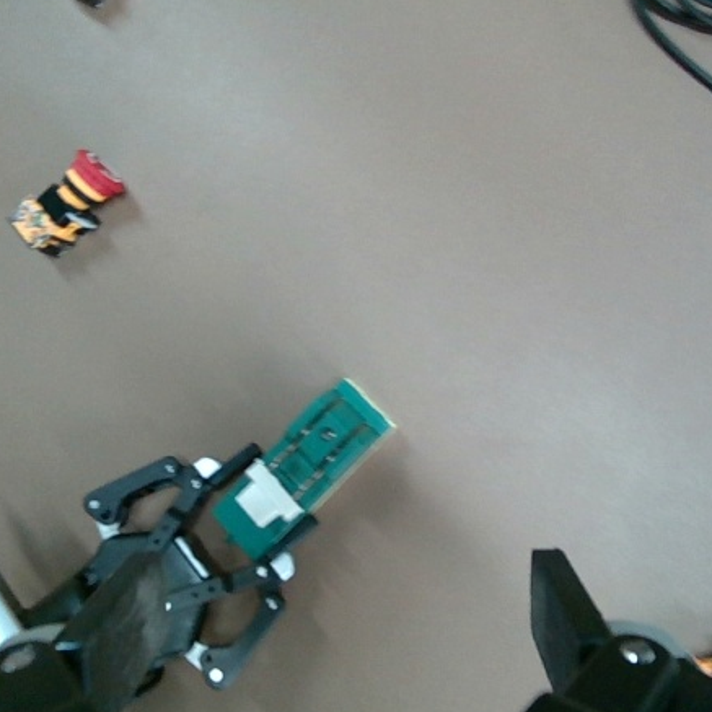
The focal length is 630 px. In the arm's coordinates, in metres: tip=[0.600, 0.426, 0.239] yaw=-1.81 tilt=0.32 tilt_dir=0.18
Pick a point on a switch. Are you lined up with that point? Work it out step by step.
Switch: at (320, 461)
Going straight down, the gripper lands at: (420, 499)
Error right in the picture ≈ -0.055 m
Error up in the picture ≈ 0.026 m
Picture right, in the arm's axes = (cos(yaw), sin(yaw)) = (cos(-1.81), sin(-1.81)) = (-0.237, -0.972)
Picture up, in the arm's axes = (-sin(yaw), cos(yaw)) = (0.972, -0.237)
Move = error right · picture right + error up · picture up = -0.055 · (-0.237, -0.972) + 0.026 · (0.972, -0.237) = (0.038, 0.047) m
Goal = tip + move = (0.600, 0.426) + (0.038, 0.047) = (0.638, 0.473) m
Distance to move = √(0.038² + 0.047²) = 0.060 m
Lined up (within 0.02 m)? 0.060 ≥ 0.02, so no
